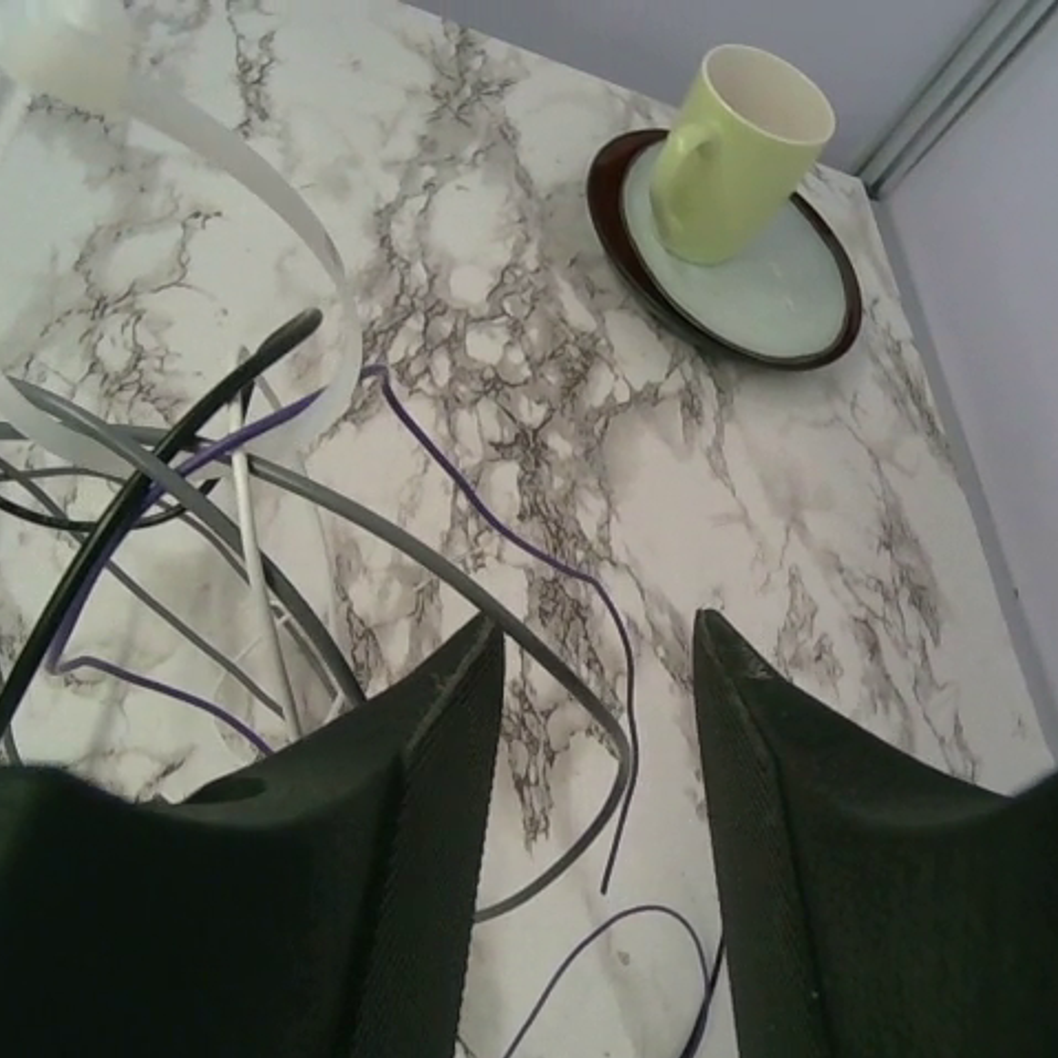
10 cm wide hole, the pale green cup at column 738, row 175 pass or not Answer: yes
